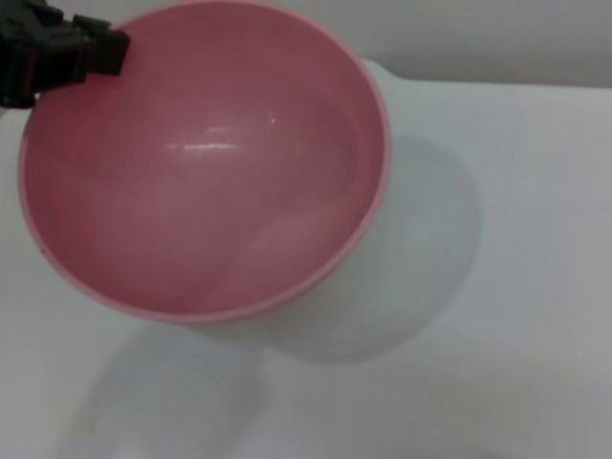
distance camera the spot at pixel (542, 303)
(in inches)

Approximately 10.5 in

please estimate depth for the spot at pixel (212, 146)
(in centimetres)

Approximately 28.8 cm

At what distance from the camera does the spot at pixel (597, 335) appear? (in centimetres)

Approximately 24.9 cm

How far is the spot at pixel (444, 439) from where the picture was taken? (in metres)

Approximately 0.243 m

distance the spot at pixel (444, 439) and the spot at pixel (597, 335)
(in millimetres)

Approximately 79 mm

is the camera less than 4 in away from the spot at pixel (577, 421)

Nope

